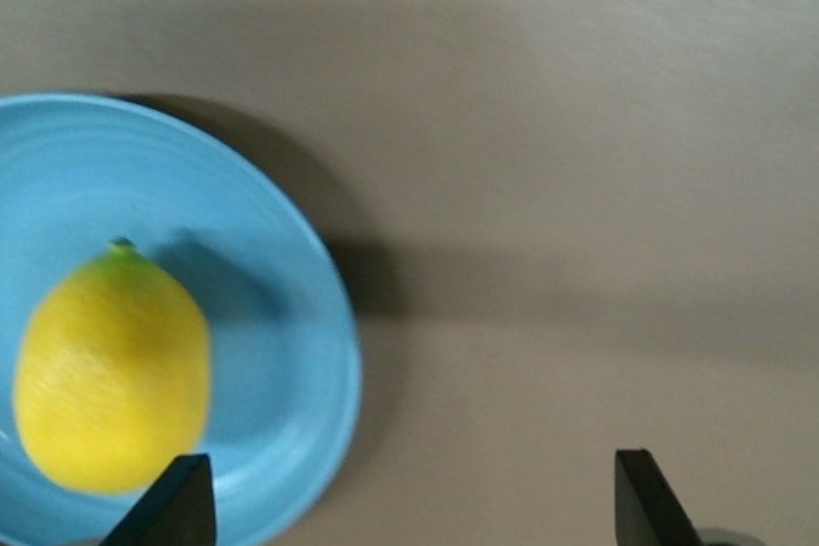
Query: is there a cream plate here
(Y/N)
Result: N
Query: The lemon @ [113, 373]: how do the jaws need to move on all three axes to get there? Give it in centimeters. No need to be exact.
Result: left by 10 centimeters, up by 0 centimeters, forward by 6 centimeters
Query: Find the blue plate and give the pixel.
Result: [255, 251]
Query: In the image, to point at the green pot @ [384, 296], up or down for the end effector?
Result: I can't spot any green pot.
